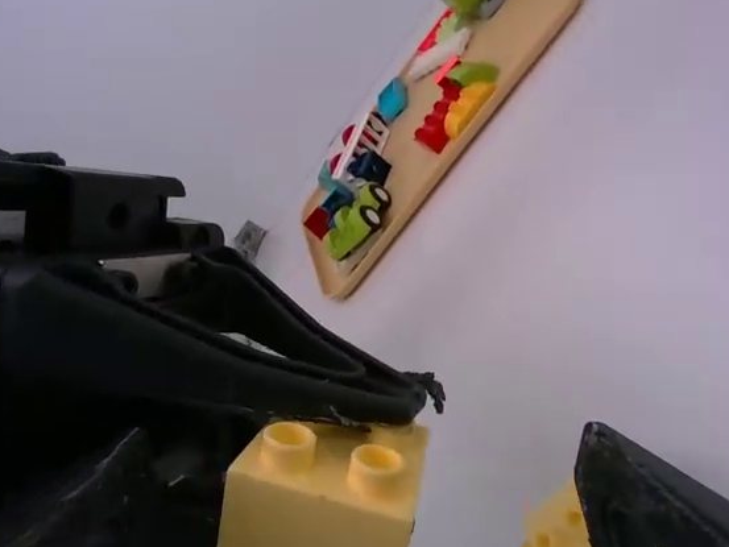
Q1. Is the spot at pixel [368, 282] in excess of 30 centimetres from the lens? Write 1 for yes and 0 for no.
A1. 1

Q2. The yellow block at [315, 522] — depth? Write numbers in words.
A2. nine centimetres

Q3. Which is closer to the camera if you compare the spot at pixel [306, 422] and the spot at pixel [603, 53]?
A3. the spot at pixel [306, 422]

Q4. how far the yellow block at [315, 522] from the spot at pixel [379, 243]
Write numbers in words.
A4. forty-one centimetres

